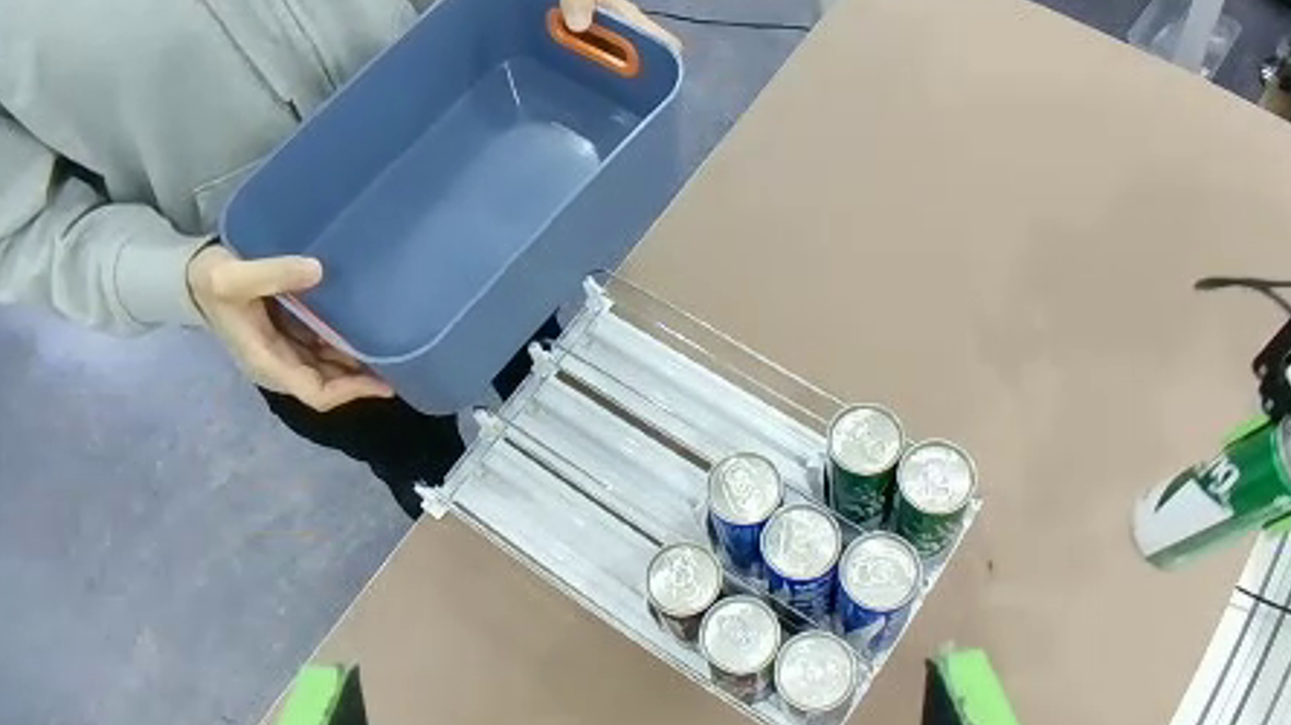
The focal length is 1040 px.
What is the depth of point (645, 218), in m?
0.716
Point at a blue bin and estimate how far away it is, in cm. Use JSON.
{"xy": [491, 163], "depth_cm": 76.1}
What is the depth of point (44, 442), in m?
2.008
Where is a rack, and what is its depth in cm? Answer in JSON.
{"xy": [581, 477], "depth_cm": 84.3}
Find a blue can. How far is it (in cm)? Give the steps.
Position in the image: (802, 540)
Opposite edges: (764, 565), (836, 565)
Apparent span = 836 - 764 = 72 px
Physical span ≈ 4.6 cm
Depth = focal length × physical span / apparent span = 1040 × 4.6 / 72 = 66.4 cm
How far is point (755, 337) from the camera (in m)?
0.884
